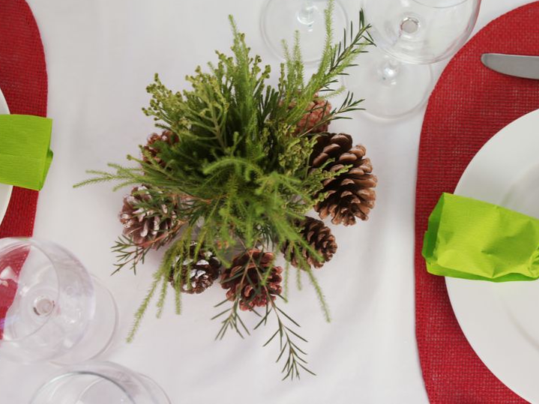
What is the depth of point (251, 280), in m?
0.622
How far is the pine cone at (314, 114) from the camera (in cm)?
60.4
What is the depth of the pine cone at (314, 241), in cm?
62.6
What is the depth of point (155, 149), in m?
0.580
